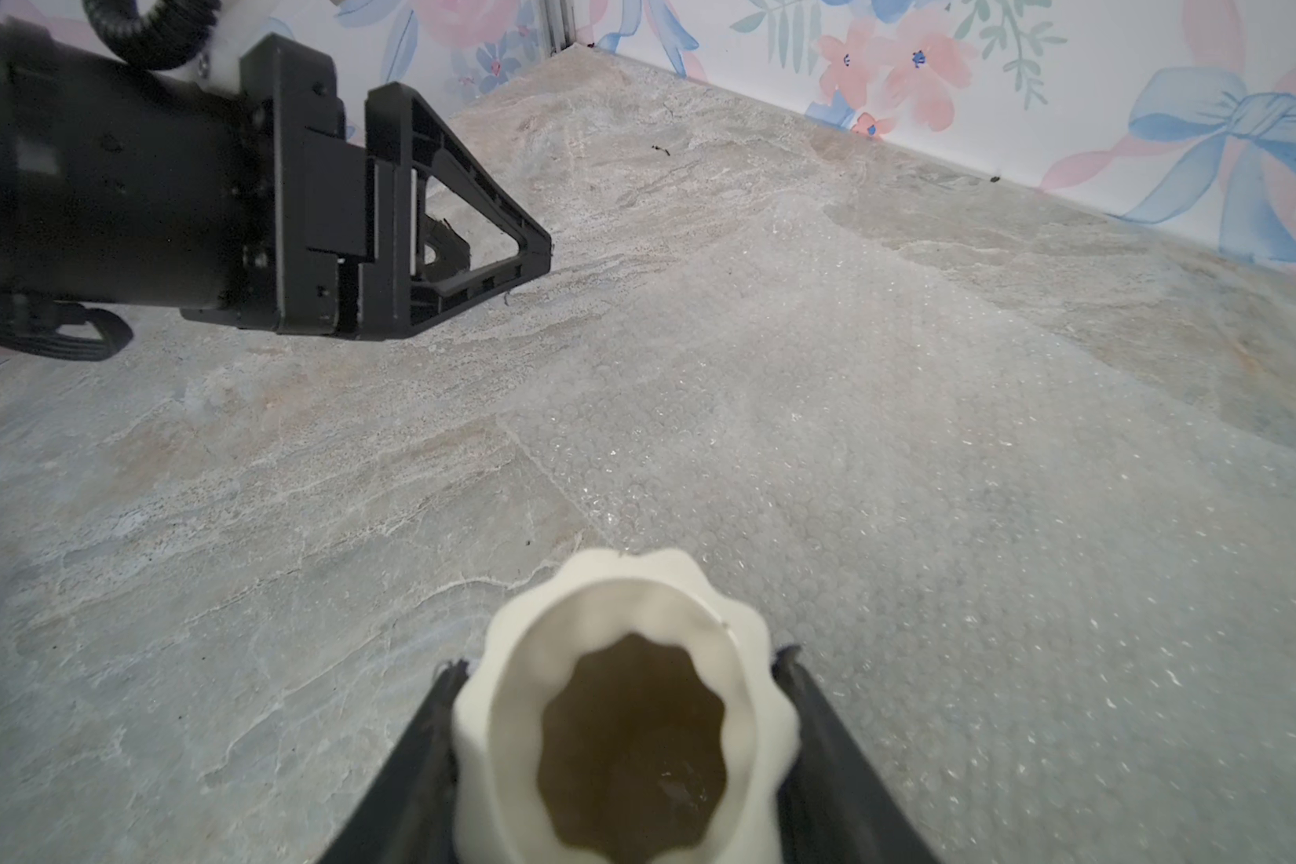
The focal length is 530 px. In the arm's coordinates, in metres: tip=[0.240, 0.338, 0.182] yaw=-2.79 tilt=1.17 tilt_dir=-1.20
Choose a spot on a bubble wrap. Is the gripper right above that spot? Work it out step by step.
Bubble wrap: pixel (958, 509)
Spot straight below the gripper: (676, 798)
Gap right in the image ~ 0.159 m
Gap up in the image ~ 0.126 m
Image right, in the arm's axes = (cos(yaw), sin(yaw)) = (cos(-2.79), sin(-2.79)) = (-0.939, -0.344)
Image up, in the arm's axes = (-sin(yaw), cos(yaw)) = (0.344, -0.939)
Move = gap right * image right + gap up * image up = 0.159 * (-0.939, -0.344) + 0.126 * (0.344, -0.939) = (-0.106, -0.173) m
New position = tip + move = (0.240, 0.338) + (-0.106, -0.173) = (0.134, 0.165) m
Distance to move = sqrt((-0.106)**2 + (-0.173)**2) = 0.203 m
Lined up (within 0.02 m)? 0.203 >= 0.02, so no
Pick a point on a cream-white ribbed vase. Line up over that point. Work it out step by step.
Cream-white ribbed vase: pixel (502, 705)
Spot straight below the gripper: (676, 798)
Gap right in the image ~ -0.024 m
Gap up in the image ~ -0.005 m (as if seen from straight overhead; perspective puts the point's pixel above the landing spot)
Image right, in the arm's axes = (cos(yaw), sin(yaw)) = (cos(-2.79), sin(-2.79)) = (-0.939, -0.344)
Image up, in the arm's axes = (-sin(yaw), cos(yaw)) = (0.344, -0.939)
Move = gap right * image right + gap up * image up = -0.024 * (-0.939, -0.344) + (-0.005) * (0.344, -0.939) = (0.021, 0.013) m
New position = tip + move = (0.240, 0.338) + (0.021, 0.013) = (0.261, 0.351) m
Distance to move = sqrt(0.021**2 + 0.013**2) = 0.025 m
Lined up before moving (within 0.02 m)? 0.025 >= 0.02, so no
